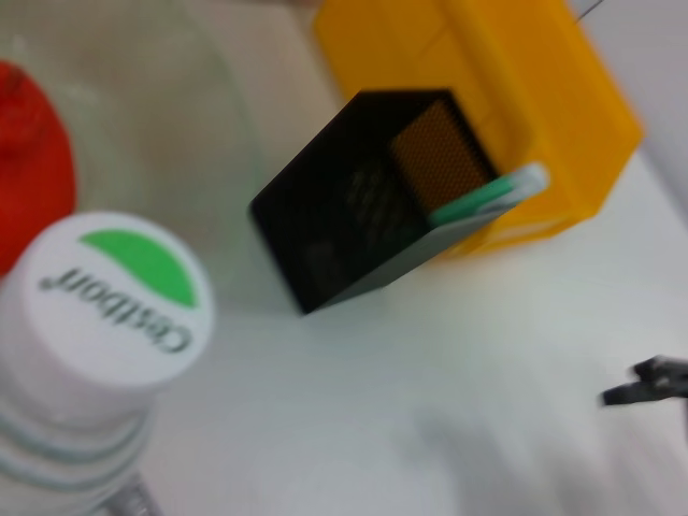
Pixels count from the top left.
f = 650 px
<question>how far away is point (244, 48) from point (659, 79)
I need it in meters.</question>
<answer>0.536</answer>
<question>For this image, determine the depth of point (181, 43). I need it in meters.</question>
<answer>0.364</answer>
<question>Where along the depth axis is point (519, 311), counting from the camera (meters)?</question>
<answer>0.467</answer>
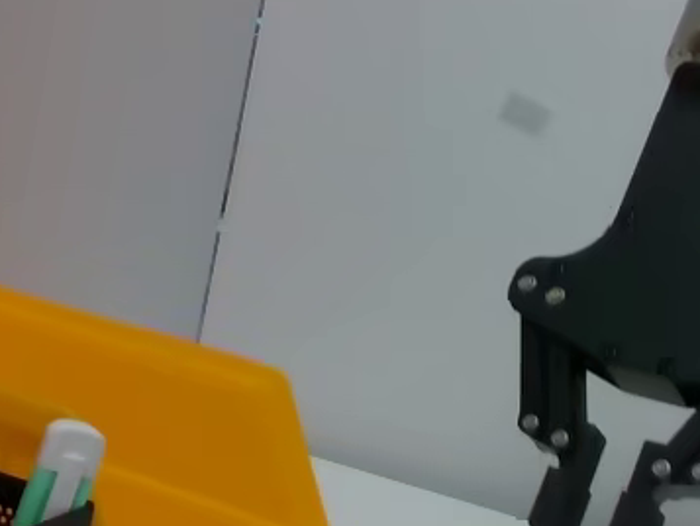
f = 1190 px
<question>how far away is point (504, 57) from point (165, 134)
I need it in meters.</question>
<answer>0.227</answer>
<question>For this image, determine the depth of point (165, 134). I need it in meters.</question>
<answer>0.760</answer>
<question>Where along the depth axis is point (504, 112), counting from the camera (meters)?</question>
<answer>0.798</answer>
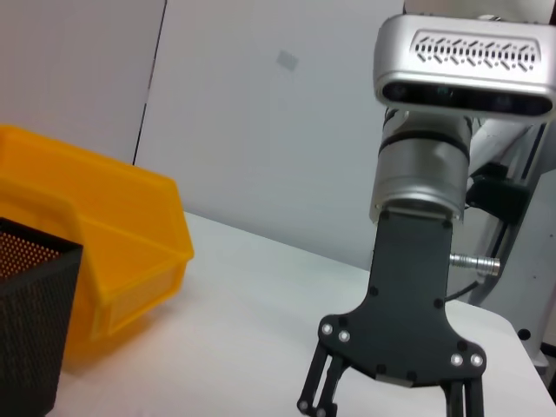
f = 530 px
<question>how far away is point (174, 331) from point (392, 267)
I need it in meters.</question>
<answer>0.250</answer>
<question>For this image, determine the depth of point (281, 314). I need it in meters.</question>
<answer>0.550</answer>
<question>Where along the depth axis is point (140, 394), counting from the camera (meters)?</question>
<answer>0.367</answer>
